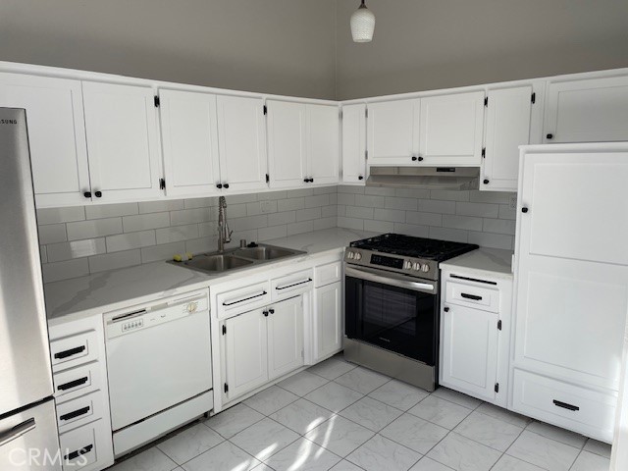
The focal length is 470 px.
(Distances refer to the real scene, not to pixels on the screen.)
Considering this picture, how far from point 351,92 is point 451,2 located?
3.98 ft

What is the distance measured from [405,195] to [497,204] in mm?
833

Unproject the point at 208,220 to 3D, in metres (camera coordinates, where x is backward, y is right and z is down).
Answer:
(-3.67, -0.82, -0.12)

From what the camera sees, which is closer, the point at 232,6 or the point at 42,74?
the point at 42,74

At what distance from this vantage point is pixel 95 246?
3047 mm

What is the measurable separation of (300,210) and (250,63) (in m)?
1.37

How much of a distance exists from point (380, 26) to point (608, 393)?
11.2 ft

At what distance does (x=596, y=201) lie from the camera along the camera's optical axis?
103 inches

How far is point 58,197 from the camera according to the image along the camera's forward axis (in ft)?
8.28

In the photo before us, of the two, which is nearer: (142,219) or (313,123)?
(142,219)

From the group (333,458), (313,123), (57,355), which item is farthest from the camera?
(313,123)

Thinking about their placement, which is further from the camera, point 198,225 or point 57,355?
point 198,225

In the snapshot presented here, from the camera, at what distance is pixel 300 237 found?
426cm

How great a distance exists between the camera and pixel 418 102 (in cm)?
365

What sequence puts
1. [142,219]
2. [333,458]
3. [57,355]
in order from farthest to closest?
1. [142,219]
2. [333,458]
3. [57,355]

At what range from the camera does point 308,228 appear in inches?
179

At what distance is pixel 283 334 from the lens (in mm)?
3475

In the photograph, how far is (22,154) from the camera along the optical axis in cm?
177

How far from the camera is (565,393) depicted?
2838mm

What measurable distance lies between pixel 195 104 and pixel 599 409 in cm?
309

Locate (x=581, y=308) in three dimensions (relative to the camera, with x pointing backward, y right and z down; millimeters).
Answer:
(-2730, 1550, 424)

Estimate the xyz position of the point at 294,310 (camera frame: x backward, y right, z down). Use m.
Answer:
(-3.55, -0.14, 0.57)

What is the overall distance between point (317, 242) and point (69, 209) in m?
1.92
